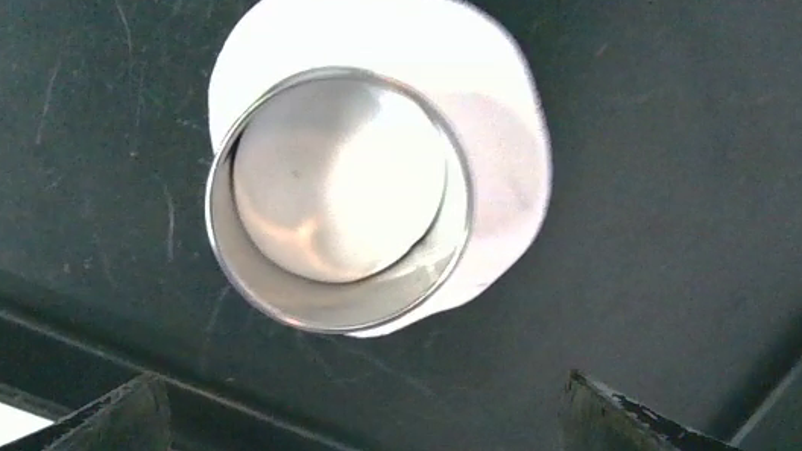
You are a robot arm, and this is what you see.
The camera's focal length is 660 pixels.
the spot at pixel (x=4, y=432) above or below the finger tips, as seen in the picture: below
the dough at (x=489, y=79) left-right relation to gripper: right
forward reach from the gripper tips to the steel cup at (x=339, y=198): 7.3 cm
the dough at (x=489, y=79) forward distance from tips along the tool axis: 9.2 cm
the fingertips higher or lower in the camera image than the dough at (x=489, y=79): lower
